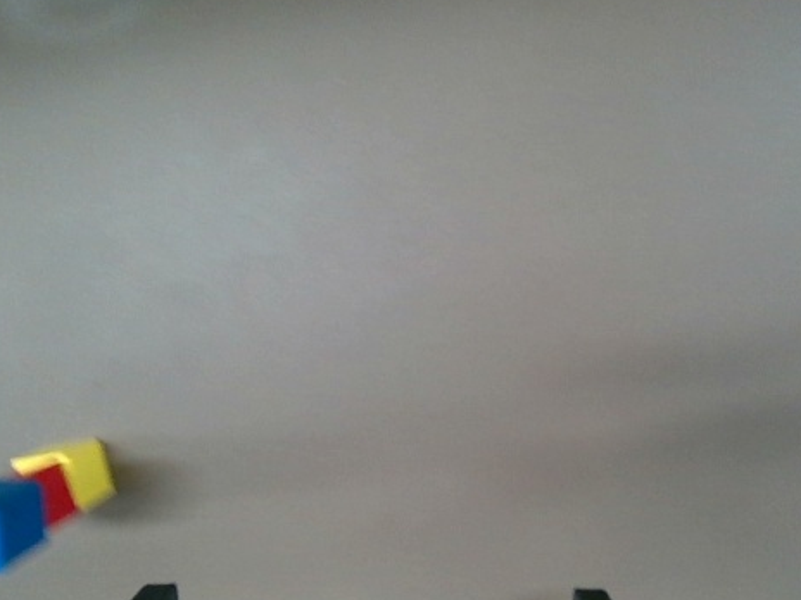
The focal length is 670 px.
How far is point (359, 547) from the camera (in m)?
0.587
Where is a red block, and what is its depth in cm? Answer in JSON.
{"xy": [61, 506], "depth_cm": 52.3}
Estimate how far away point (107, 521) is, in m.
0.605
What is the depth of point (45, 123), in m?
0.553
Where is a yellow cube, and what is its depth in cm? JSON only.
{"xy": [83, 459], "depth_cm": 56.5}
